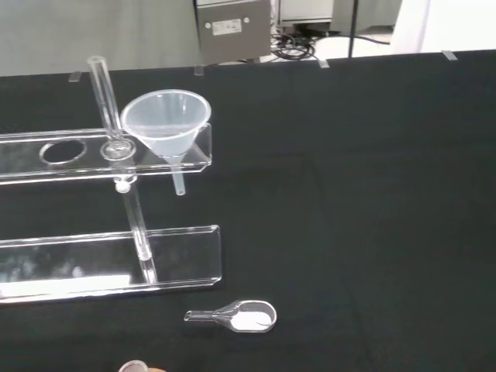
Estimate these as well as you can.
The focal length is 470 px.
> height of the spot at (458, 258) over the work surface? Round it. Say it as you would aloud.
zero centimetres
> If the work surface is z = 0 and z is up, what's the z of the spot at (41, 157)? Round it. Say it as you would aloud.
eighteen centimetres
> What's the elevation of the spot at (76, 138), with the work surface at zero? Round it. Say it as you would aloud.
nineteen centimetres
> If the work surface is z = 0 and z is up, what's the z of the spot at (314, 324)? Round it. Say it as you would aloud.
zero centimetres
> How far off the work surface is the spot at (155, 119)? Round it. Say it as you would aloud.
twenty centimetres
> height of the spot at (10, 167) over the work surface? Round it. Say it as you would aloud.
eighteen centimetres
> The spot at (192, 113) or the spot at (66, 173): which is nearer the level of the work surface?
the spot at (66, 173)
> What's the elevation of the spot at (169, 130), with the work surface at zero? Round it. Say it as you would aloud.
nineteen centimetres
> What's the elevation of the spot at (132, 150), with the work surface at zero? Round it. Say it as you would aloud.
eighteen centimetres
